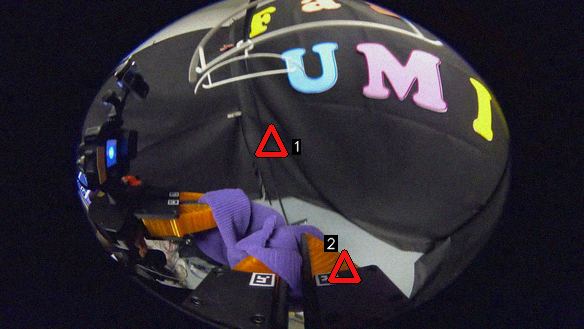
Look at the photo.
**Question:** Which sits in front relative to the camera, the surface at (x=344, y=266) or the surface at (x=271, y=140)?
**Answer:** surface at (x=344, y=266)

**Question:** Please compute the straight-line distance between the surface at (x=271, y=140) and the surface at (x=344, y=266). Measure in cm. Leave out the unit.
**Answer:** 106.3

